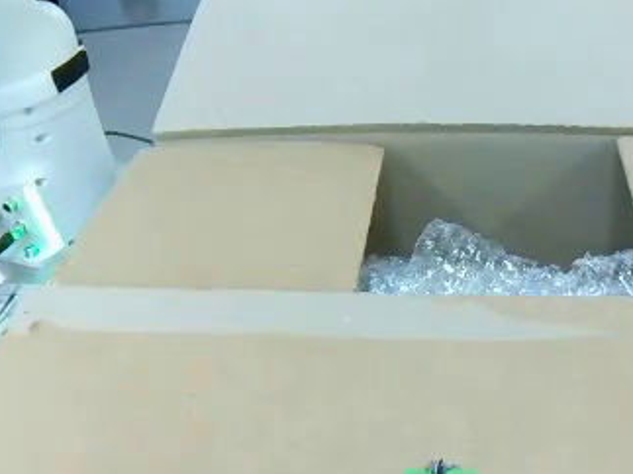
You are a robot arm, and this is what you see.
The point at (x=16, y=433) or the point at (x=389, y=18), which one's closer?
a. the point at (x=389, y=18) b. the point at (x=16, y=433)
Answer: b.
Tell me if the point at (x=71, y=473) is nearer to the camera than 90 millimeters.
a. Yes b. No
Answer: b.
please estimate depth for the point at (x=426, y=416)
a. 1668 millimeters b. 380 millimeters c. 796 millimeters d. 181 millimeters
Answer: d.
What's the 3D distance the point at (x=71, y=473) to the point at (x=16, y=433)?
a. 49 millimeters b. 28 millimeters
Answer: b.
In terms of depth, which comes first from the camera: the point at (x=157, y=18) or the point at (x=588, y=335)?
a. the point at (x=157, y=18) b. the point at (x=588, y=335)
Answer: b.
what is distance of the point at (x=234, y=183) to the camera
a. 902 millimeters b. 528 millimeters c. 309 millimeters
Answer: c.
Checking: how far is the point at (x=389, y=18) from the point at (x=426, y=416)?
a. 110 millimeters b. 242 millimeters
Answer: b.
